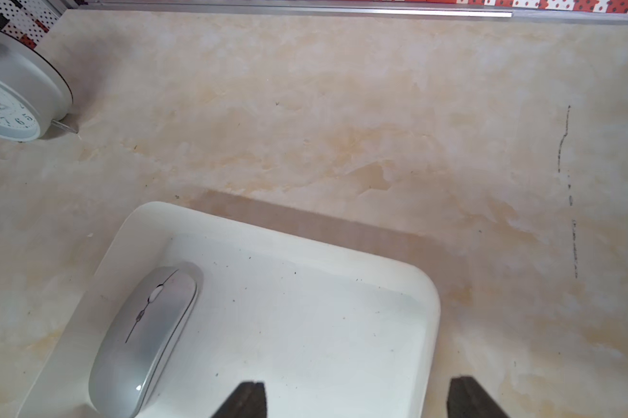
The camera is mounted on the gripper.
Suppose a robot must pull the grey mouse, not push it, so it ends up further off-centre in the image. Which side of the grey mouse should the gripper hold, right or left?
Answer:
left
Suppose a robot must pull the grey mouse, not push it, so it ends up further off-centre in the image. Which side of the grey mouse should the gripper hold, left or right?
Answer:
left
